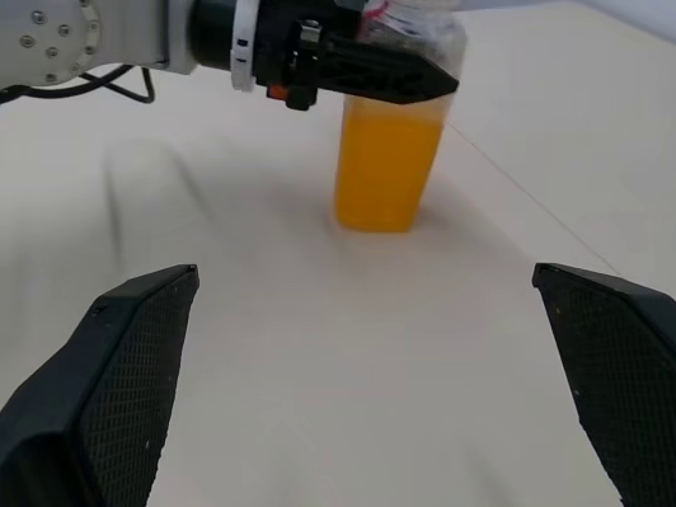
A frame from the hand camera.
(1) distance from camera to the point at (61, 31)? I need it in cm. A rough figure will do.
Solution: Around 23 centimetres.
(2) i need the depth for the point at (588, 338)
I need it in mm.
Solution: It's 87 millimetres away.
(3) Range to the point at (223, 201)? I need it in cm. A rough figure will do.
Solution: Its depth is about 35 centimetres.
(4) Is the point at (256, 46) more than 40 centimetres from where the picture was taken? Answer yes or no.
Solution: no
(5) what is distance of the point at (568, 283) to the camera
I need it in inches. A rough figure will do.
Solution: I'd say 4 inches.
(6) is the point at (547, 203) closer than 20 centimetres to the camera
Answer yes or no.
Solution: no
